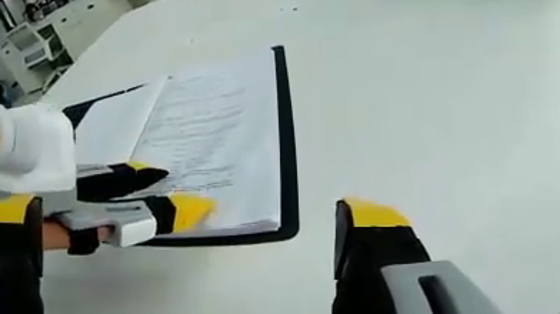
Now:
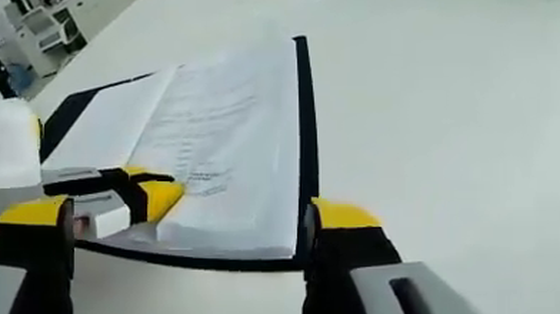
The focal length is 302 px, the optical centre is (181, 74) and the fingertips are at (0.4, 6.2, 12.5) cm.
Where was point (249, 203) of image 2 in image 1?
[238, 192]
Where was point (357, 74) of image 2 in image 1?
[330, 79]
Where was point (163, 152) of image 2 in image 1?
[160, 151]
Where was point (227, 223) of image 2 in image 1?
[221, 209]
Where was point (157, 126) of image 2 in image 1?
[153, 130]
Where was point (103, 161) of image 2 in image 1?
[108, 160]
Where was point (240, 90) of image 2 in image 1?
[226, 97]
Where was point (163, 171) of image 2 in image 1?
[161, 167]
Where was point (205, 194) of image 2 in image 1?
[200, 188]
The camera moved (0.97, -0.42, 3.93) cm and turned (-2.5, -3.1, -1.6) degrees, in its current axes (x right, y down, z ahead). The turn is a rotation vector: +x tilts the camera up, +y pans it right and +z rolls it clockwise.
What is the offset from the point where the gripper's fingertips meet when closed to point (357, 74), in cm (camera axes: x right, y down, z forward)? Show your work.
In image 1: (330, 79)
Lens distortion: too large to triangulate
Estimated depth ≈ 28.5 cm
Right of the camera ≈ 18.8 cm
Down from the camera ≈ 0.0 cm
Offset = (right, down, depth) − fingertips = (18.8, 0.0, 28.5) − (0.4, 6.2, 12.5) = (18.4, -6.2, 16.0) cm
Between the fingers? no
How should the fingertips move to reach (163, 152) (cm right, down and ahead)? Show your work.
In image 1: (160, 151)
Lens distortion: too large to triangulate
Estimated depth ≈ 31.2 cm
Right of the camera = (x − centre x) × depth ÷ focal length = (163 − 181) × 31.2 ÷ 302 = -1.9 cm
Down from the camera = (y − centre y) × depth ÷ focal length = (152 − 74) × 31.2 ÷ 302 = 8.1 cm
Offset = (right, down, depth) − fingertips = (-1.9, 8.1, 31.2) − (0.4, 6.2, 12.5) = (-2.3, 1.9, 18.7) cm
Between the fingers? no
